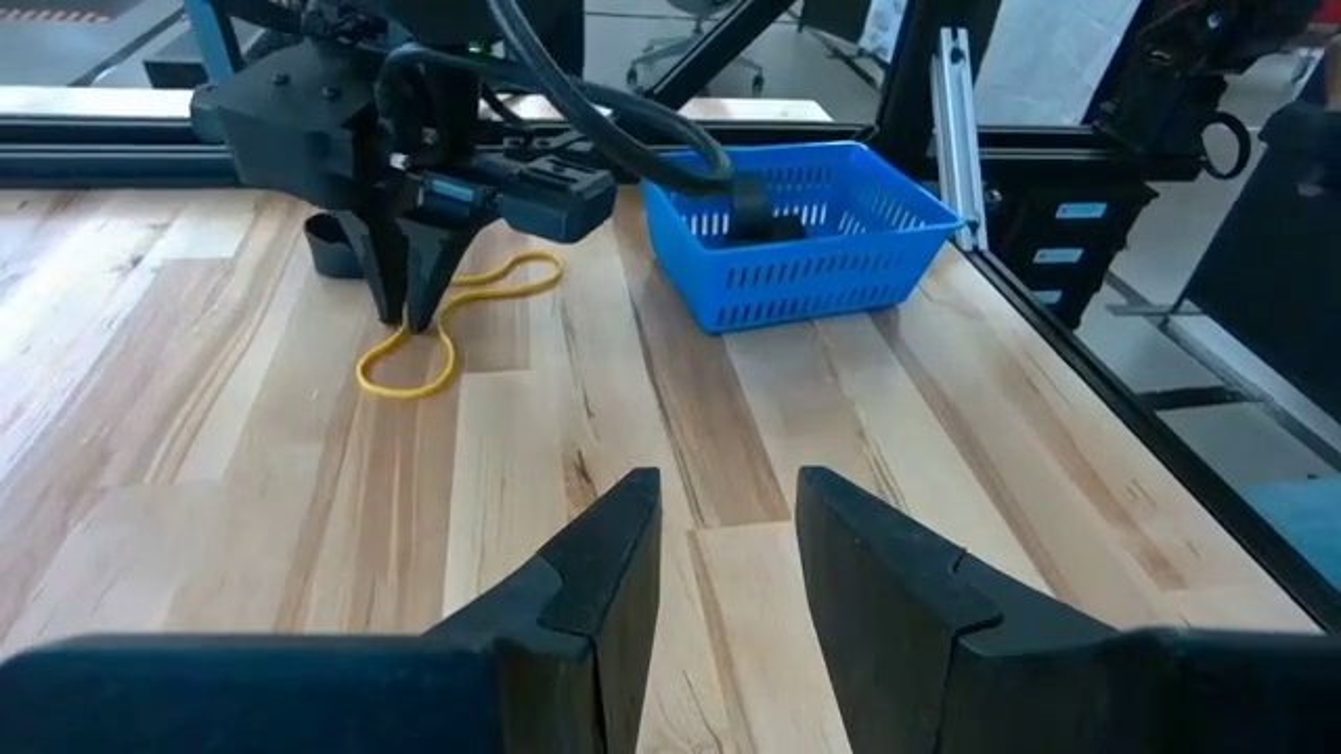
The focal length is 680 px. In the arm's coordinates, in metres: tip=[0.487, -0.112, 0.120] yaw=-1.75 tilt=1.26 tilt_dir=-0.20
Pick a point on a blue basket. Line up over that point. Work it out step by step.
Blue basket: pixel (826, 279)
Spot straight below the gripper: below the picture
Error right in the picture: about 0.073 m
Error up in the picture: about 0.236 m
Picture right, in the arm's axes = (cos(yaw), sin(yaw)) = (cos(-1.75), sin(-1.75)) = (-0.178, -0.984)
Picture up, in the arm's axes = (-sin(yaw), cos(yaw)) = (0.984, -0.178)
Move = error right * picture right + error up * picture up = 0.073 * (-0.178, -0.984) + 0.236 * (0.984, -0.178) = (0.219, -0.114) m
Goal = tip + move = (0.487, -0.112) + (0.219, -0.114) = (0.706, -0.226) m
Distance to move = sqrt(0.219^2 + (-0.114)^2) = 0.247 m
Lined up already (within 0.02 m)? 0.247 >= 0.02, so no
